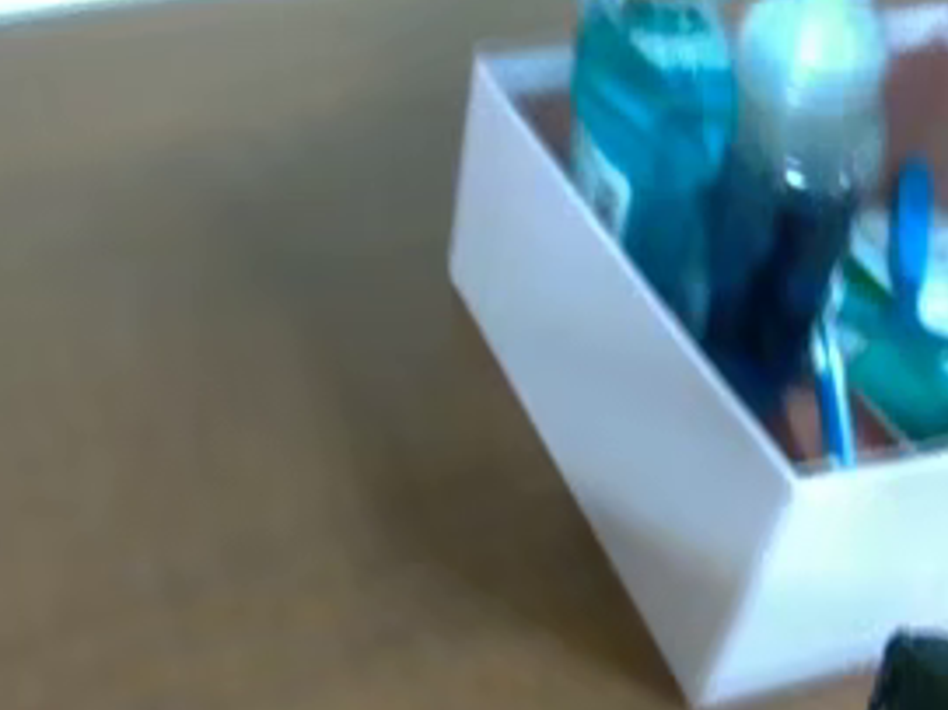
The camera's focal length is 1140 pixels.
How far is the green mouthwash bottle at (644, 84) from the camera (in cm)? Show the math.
Actual size ≈ 4.5 cm
Edge pixels: (575, 78), (735, 94)
Size in the image = sqrt((735 - 575)^2 + (94 - 78)^2) = 161 px
Distance = focal length * actual size / size in the image = 1140 * 4.5 / 161 = 31.9 cm
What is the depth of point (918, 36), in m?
0.421
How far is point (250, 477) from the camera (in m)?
0.358
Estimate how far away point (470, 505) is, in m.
0.351
